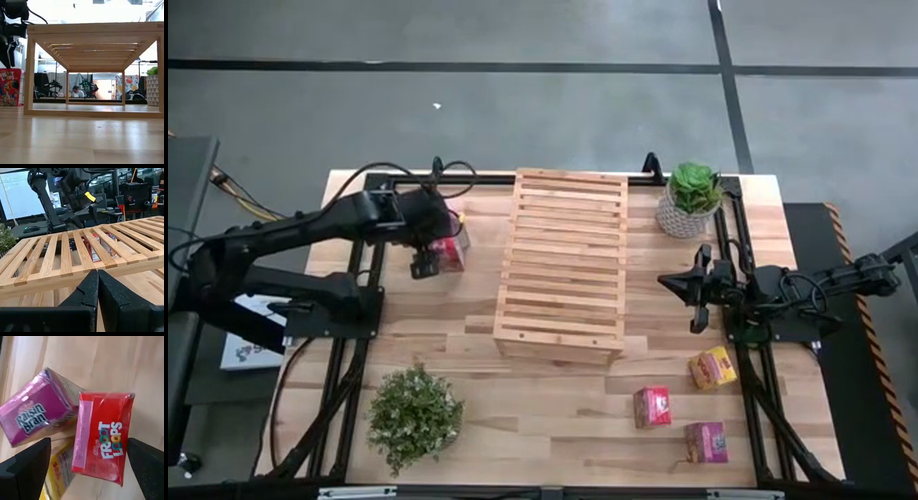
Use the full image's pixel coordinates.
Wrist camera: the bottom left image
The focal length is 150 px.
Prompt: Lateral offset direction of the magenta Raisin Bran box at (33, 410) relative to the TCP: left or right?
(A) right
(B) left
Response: B

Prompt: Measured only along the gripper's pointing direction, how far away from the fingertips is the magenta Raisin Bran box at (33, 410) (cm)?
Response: 3.0 cm

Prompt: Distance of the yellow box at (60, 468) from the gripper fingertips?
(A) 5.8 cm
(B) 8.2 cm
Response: A

